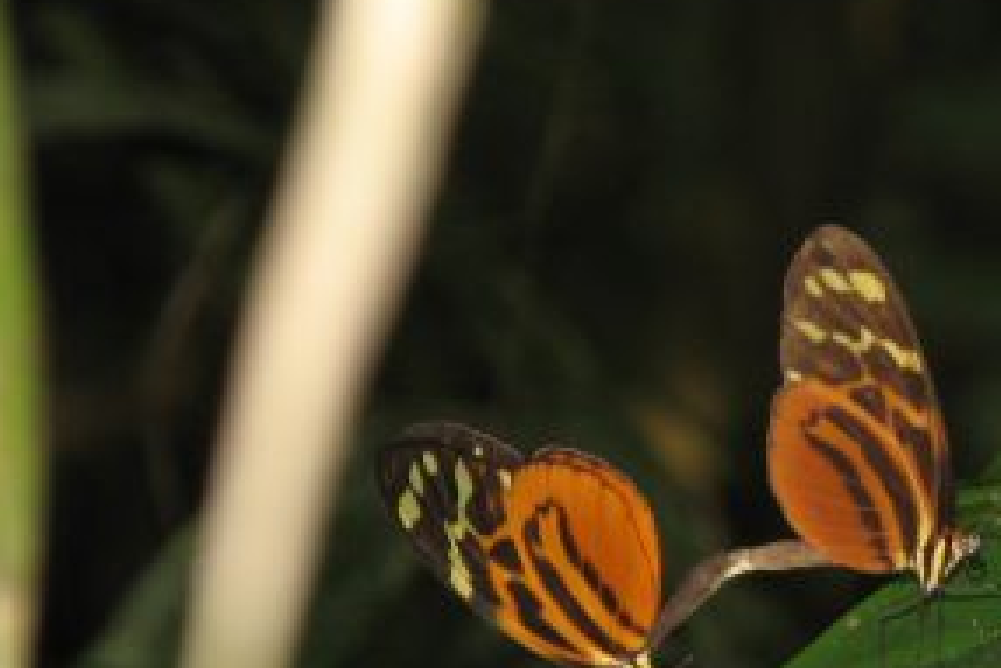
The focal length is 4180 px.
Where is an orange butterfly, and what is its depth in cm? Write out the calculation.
Location: (862, 421)
Opposite edges: (820, 229), (925, 596)
Size in pixels = sqrt((925 - 820)**2 + (596 - 229)**2) = 382 px
True size ~ 4.0 cm
Depth = focal length * true size / size in pixels = 4180 * 4.0 / 382 = 43.8 cm
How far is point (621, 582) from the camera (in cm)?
44.3
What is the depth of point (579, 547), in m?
0.44
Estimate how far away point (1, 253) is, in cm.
34.4
